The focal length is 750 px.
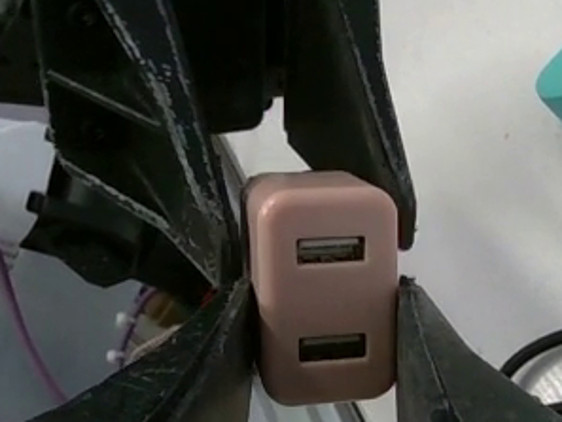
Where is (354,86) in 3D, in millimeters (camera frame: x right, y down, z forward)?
(17, -28, 164)

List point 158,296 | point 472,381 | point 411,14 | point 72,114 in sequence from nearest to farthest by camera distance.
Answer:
point 472,381
point 72,114
point 411,14
point 158,296

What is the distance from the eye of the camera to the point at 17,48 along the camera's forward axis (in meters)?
0.299

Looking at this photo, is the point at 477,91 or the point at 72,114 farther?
the point at 477,91

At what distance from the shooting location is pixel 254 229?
13.7 cm

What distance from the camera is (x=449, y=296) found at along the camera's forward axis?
0.408m

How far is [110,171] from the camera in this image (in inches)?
7.64

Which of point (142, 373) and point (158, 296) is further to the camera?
point (158, 296)

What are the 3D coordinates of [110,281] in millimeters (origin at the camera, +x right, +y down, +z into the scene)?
(-110, 46, 500)

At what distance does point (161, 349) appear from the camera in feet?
0.356

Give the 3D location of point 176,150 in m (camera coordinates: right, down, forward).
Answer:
(-0.021, -0.012, 0.154)

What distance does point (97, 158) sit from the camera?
197 millimetres

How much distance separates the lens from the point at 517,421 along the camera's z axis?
78 millimetres

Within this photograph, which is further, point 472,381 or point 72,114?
point 72,114

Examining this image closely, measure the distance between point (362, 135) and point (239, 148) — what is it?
459mm

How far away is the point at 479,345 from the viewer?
380mm

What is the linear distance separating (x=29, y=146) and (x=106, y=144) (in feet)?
0.918

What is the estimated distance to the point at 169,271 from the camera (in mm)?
524

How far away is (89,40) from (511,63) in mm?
317

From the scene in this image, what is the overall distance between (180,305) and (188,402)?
0.482 metres

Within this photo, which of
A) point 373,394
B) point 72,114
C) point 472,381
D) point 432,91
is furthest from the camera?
point 432,91

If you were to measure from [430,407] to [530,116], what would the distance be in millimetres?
359
